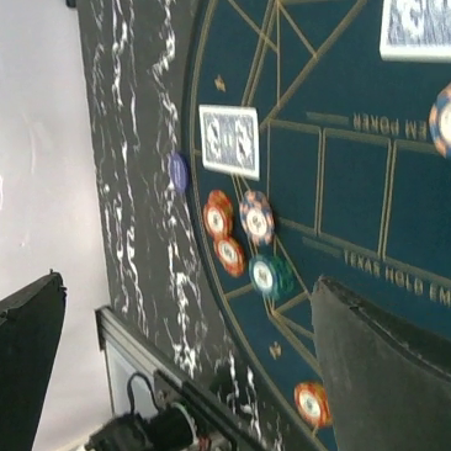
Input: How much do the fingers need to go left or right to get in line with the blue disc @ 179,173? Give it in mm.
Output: Best guess: 12 millimetres to the left.
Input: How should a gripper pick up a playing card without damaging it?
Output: Lift it gently by an edge with a light grip so that it doesn't bend or crease.
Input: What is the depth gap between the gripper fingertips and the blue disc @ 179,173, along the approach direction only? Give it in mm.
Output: That'd be 326 millimetres.
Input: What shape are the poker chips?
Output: The poker chips are round, flat discs.
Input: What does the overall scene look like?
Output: A dark teal poker mat with gold lines lies on a black marble-patterned surface, with patterned cards and several stacks of chips on it. Two dark gripper fingers reach in from the lower edges. A pale surface fills the left side, and some dark equipment with a cable sits near the bottom.
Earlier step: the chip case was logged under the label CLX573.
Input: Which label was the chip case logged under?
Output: The chip case was logged under the label CLX573.
